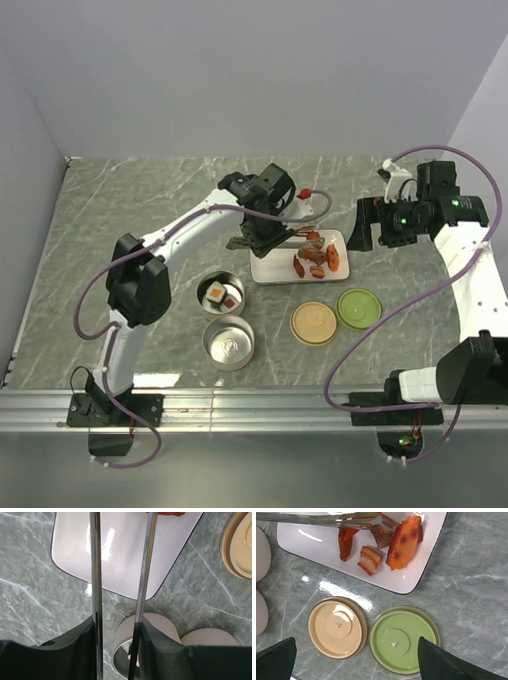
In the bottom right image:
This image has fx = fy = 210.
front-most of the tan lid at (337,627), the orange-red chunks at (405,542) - The orange-red chunks
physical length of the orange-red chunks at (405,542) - 7.3 cm
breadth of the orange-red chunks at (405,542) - 3.5 cm
